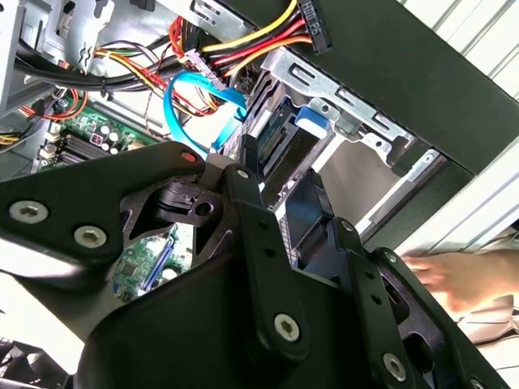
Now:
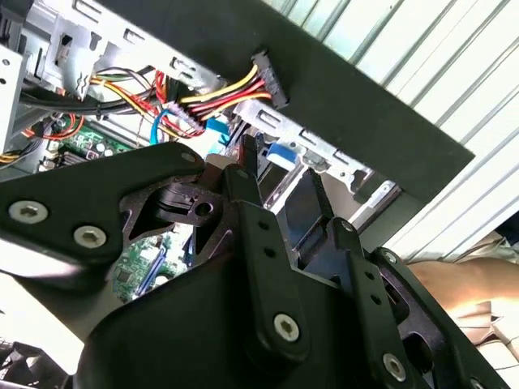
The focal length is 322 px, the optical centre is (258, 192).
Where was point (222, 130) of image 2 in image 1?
[239, 102]
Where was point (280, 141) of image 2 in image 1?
[312, 103]
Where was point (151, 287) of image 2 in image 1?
[157, 281]
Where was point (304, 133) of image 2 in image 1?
[341, 92]
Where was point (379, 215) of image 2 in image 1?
[419, 191]
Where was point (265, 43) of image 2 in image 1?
out of view
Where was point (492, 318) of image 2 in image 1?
[514, 312]
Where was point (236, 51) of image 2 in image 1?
out of view
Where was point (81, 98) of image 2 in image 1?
[84, 72]
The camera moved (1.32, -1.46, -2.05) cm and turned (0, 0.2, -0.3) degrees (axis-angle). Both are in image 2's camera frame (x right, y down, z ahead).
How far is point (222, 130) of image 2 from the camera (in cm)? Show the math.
Same point in image 1: (239, 102)
Lens distortion: small
Corrected for the turn = (239, 102) rotated by (0, -0.2, 0.3) degrees = (238, 102)
Parallax in y = 102 - 130 = -28 px
Pixels from centre = 102 - 192 = -90 px
Depth = (focal length * move down - pixels from centre * move ahead) / parallax = (322 * (-1.46) - (-90) * (-2.05)) / (-28) = (-470.12 - 184.5) / (-28) = -654.62 / (-28) = 23.4 cm
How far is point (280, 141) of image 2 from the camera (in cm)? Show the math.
Same point in image 1: (312, 103)
Lens distortion: small
Corrected for the turn = (312, 103) rotated by (0, -0.2, 0.3) degrees = (311, 103)
Parallax in y = 103 - 141 = -38 px
Pixels from centre = 103 - 192 = -89 px
Depth = (focal length * move down - pixels from centre * move ahead) / parallax = (322 * (-1.46) - (-89) * (-2.05)) / (-38) = (-470.12 - 182.45) / (-38) = -652.57 / (-38) = 17.2 cm
